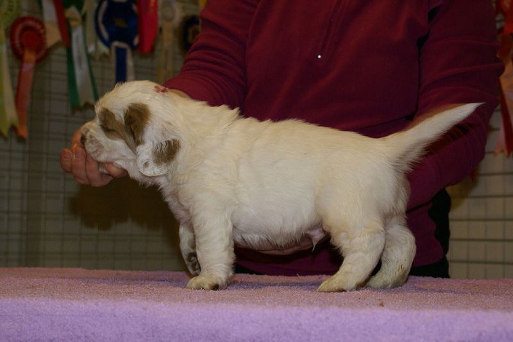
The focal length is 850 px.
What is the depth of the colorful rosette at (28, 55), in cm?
216.0
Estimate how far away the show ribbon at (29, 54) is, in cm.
216.0
